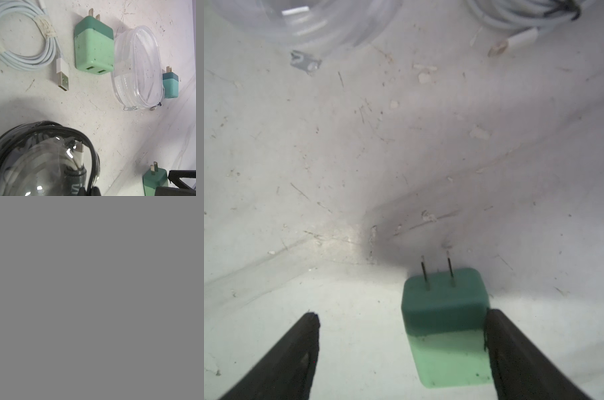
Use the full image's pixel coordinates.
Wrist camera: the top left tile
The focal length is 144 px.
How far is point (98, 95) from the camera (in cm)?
18.2
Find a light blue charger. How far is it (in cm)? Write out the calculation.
Pixel: (170, 85)
Edge pixels: (170, 67), (171, 98)
Apparent size = sqrt((171 - 170)^2 + (98 - 67)^2) = 31 px
Real size: about 6.8 cm
Depth = focal length * real size / apparent size = 144 * 6.8 / 31 = 31.6 cm
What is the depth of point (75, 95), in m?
0.157
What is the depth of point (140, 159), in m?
0.243
